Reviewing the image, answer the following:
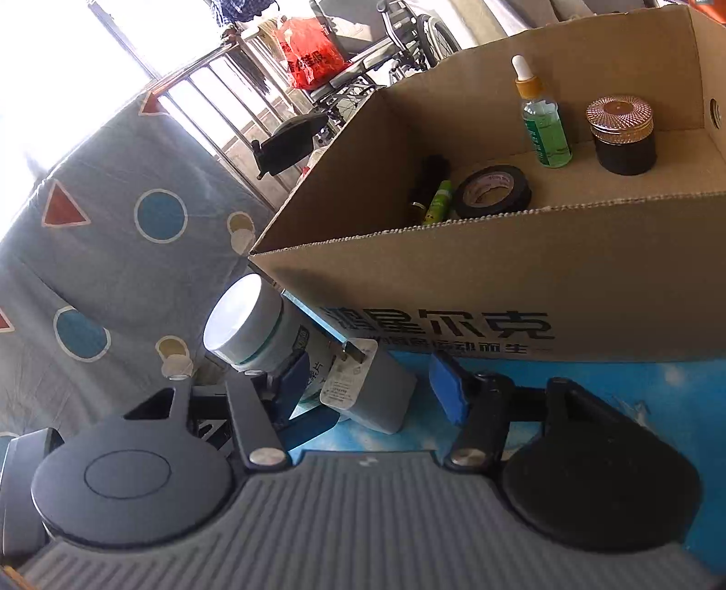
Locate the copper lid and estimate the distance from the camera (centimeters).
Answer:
(623, 135), 17.1 centimeters

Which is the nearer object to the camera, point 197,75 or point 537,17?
point 537,17

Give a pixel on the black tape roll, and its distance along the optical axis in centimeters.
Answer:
[493,190], 27.0 centimeters

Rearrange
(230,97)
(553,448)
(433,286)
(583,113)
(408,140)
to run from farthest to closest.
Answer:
(230,97), (408,140), (583,113), (433,286), (553,448)

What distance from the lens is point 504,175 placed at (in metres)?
0.261

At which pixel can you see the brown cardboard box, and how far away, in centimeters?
(500, 281), 12.4 centimeters

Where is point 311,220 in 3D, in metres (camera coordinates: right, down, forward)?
(-0.036, -0.052, 0.232)

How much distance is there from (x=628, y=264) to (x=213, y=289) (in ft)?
4.555

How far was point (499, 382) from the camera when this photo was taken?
0.299 ft

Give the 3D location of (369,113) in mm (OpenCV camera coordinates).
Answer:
(5, -162, 277)

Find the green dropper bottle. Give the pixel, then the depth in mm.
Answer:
(544, 130), 225 mm

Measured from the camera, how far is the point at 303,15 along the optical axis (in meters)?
1.396

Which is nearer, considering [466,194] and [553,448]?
[553,448]

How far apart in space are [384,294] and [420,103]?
222mm

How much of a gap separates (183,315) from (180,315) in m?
0.015

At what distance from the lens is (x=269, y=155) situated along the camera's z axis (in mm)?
1013

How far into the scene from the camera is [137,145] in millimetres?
1037

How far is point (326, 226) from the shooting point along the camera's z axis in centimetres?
24.4

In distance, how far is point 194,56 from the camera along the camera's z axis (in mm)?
1271

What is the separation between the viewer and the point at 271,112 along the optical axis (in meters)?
1.614

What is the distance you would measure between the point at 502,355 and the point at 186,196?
53.76 inches
